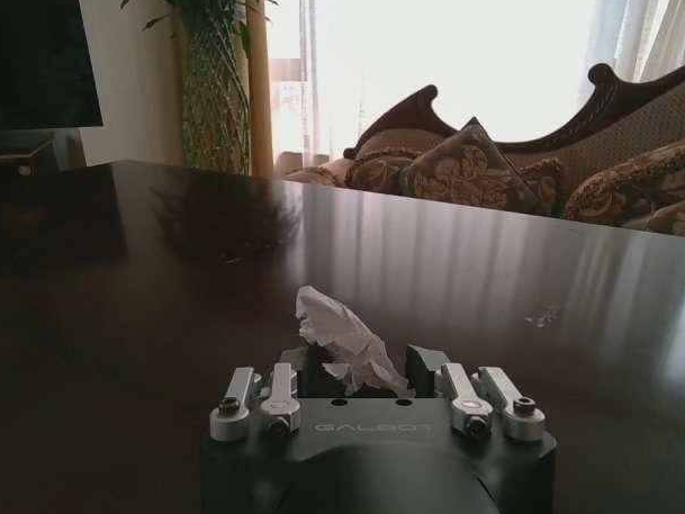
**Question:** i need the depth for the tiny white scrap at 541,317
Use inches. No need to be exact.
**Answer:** 10 in

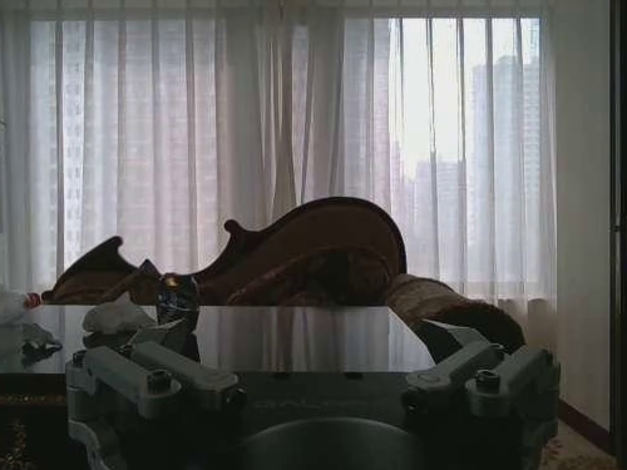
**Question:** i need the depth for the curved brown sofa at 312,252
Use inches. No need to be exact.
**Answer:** 81 in

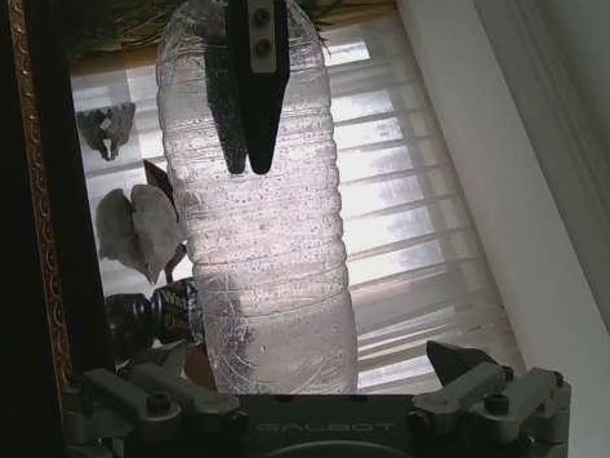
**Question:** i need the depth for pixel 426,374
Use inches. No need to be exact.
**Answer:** 102 in

